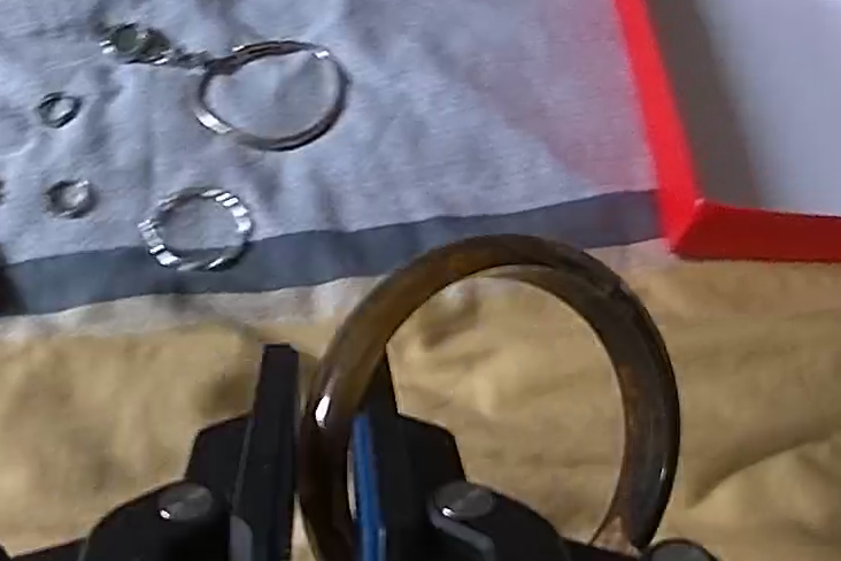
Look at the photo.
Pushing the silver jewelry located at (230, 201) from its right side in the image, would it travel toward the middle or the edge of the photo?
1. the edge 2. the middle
1
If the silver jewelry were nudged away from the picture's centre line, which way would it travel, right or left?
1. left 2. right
1
